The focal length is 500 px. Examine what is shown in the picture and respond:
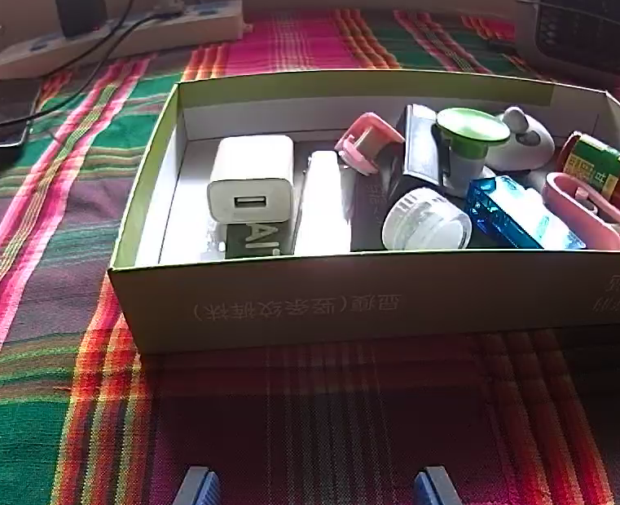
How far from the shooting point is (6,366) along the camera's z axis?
0.492ft

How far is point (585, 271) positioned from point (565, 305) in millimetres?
15

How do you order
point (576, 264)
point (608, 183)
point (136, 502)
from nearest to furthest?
point (136, 502)
point (576, 264)
point (608, 183)

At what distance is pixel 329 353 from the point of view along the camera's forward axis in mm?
152

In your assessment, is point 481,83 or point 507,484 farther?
point 481,83

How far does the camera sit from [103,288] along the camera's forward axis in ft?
0.580

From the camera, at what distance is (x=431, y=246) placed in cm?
15.8

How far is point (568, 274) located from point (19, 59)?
0.478 metres

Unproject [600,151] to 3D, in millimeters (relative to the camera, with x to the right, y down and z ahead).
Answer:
(129, -51, 198)

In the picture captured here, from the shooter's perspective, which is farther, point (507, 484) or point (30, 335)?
point (30, 335)

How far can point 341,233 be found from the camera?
0.585 ft

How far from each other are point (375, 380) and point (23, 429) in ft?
0.365

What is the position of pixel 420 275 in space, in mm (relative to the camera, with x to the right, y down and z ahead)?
(30, 6, 136)

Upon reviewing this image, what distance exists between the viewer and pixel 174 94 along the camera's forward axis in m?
0.233

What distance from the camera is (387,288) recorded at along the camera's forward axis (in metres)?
0.139

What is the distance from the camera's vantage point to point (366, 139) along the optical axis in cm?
19.6

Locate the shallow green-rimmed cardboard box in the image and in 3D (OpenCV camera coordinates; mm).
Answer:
(437, 304), at (38, 15, 145)
